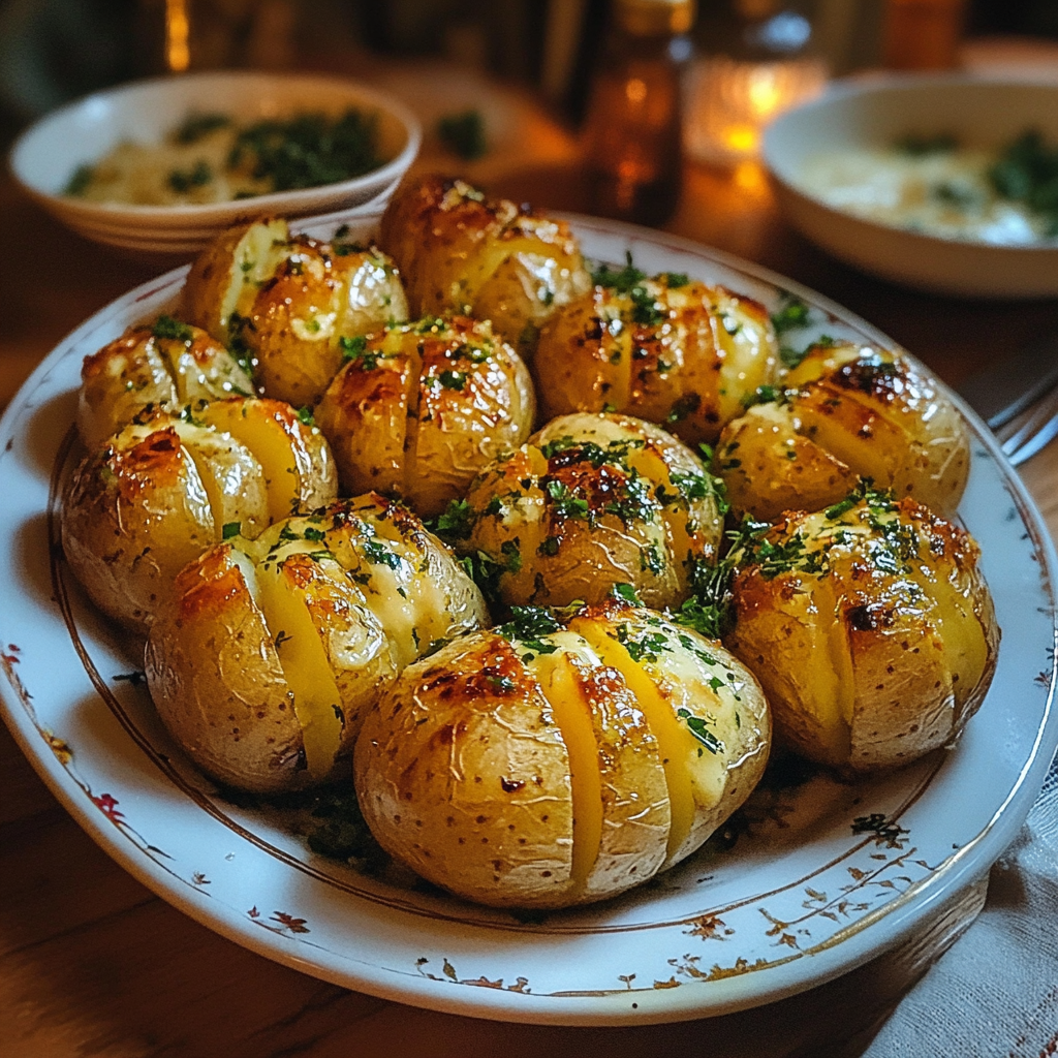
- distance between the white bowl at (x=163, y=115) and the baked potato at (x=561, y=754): 0.32 m
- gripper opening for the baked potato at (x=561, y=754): 0.06 m
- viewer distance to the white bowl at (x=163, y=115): 0.57 m
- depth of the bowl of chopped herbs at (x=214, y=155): 0.55 m
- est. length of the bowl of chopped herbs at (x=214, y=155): 0.13 m
